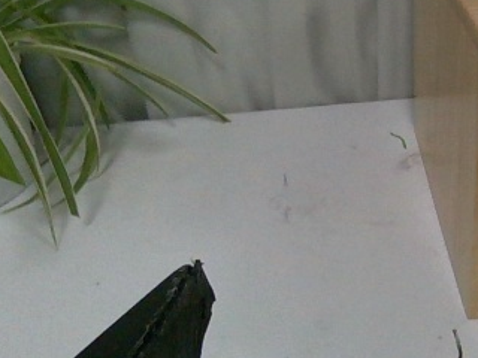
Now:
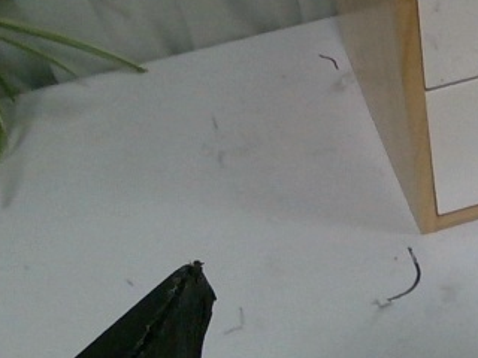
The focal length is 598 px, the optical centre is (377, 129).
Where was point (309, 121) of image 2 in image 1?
[374, 193]
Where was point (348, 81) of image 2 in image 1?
[414, 161]
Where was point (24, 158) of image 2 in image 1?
[110, 183]
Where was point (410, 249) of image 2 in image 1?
[454, 331]
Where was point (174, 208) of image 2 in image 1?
[238, 252]
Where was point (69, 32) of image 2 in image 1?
[170, 76]
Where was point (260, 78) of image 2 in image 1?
[333, 145]
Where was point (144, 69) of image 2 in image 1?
[227, 119]
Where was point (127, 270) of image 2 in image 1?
hidden
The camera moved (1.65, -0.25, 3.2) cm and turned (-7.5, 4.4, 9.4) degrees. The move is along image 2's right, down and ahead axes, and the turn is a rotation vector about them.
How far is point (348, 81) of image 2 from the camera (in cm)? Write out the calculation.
In image 1: (414, 161)
Lens distortion: small
Without the rotation = (414, 161) rotated by (7.5, -4.4, -9.4) degrees = (367, 80)
Disparity in x = 367 - 348 = 19 px
Pixels from centre = 367 - 377 = -10 px
Depth = (focal length * move right - pixels from centre * move ahead) / disparity = (598 * 1.65 - (-10) * 3.2) / 19 = (986.7 - (-32)) / 19 = 1018.7 / 19 = 53.6 cm
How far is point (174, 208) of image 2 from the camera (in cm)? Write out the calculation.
In image 1: (238, 252)
Lens distortion: small
Without the rotation = (238, 252) rotated by (7.5, -4.4, -9.4) degrees = (208, 199)
Disparity in x = 208 - 174 = 34 px
Pixels from centre = 208 - 377 = -169 px
Depth = (focal length * move right - pixels from centre * move ahead) / disparity = (598 * 1.65 - (-169) * 3.2) / 34 = (986.7 - (-540.8)) / 34 = 1527.5 / 34 = 44.9 cm
